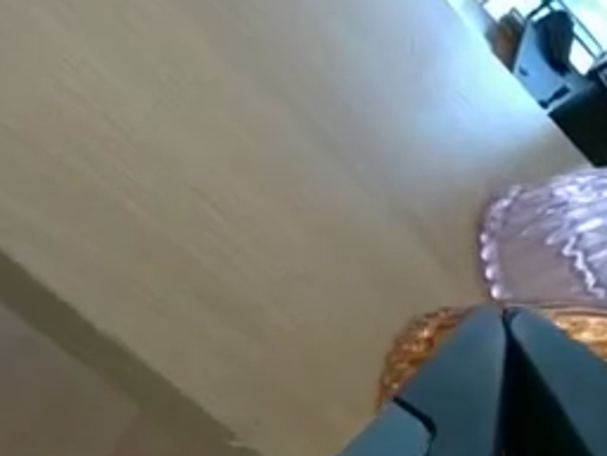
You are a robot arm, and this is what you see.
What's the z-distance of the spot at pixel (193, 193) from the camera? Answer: It's 160 millimeters away.
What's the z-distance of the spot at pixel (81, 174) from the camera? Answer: It's 146 millimeters away.
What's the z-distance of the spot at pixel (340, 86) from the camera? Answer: It's 209 millimeters away.
